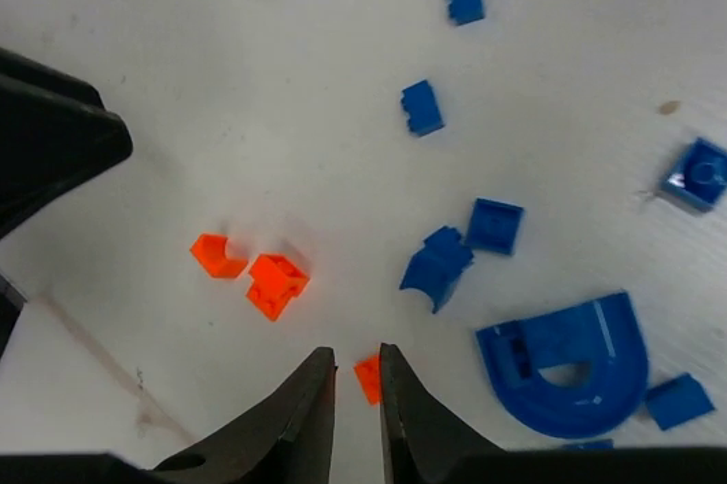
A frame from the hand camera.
The arm's lateral step to align the jaws with the tiny blue lego at (704, 173) is 4 inches to the right.
Distance from the fingertips to the orange block at (210, 248): 4 inches.
Only counting the approach direction, the small orange lego at (280, 283) is forward of the fingertip plane by 2 inches.
Relative to the camera, the tiny blue lego at (704, 173) sits at a depth of 6 inches.
Seen from the wrist camera, the small orange lego at (280, 283) is offset from the fingertips by 1 inch to the left.
